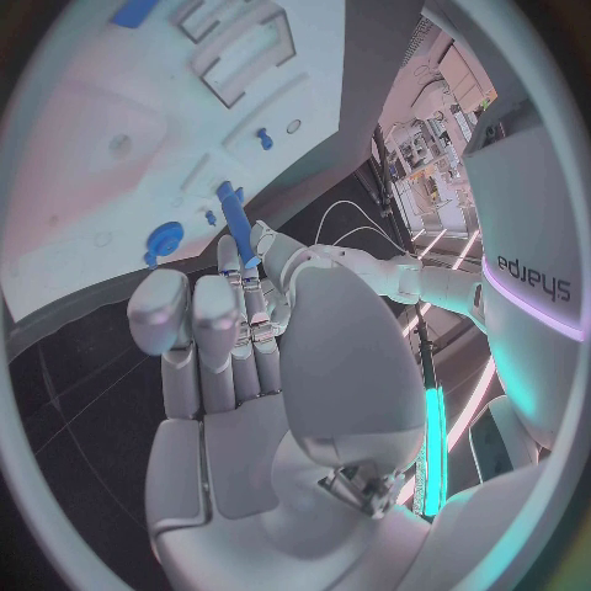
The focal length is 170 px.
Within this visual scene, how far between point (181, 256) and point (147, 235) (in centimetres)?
14.8

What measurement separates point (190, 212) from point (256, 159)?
120 mm

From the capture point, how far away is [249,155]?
191 millimetres

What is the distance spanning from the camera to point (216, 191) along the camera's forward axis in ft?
0.687

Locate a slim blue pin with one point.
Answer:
(237, 224)

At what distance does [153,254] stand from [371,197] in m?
0.765

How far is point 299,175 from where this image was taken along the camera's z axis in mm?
361

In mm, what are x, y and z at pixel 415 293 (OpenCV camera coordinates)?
(324, -2, 356)

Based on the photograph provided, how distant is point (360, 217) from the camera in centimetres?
66.3

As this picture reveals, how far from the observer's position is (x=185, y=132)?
10.6 cm

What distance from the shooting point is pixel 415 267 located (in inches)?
13.96

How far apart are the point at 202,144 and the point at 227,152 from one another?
0.036 meters

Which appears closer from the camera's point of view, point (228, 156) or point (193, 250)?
point (228, 156)

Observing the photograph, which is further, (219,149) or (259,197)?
(259,197)

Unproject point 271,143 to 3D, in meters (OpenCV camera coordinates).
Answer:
(-0.021, -0.141, 0.162)

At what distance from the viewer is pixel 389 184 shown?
55.5 centimetres

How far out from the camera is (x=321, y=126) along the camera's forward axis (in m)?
0.218

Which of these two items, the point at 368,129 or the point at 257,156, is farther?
the point at 368,129
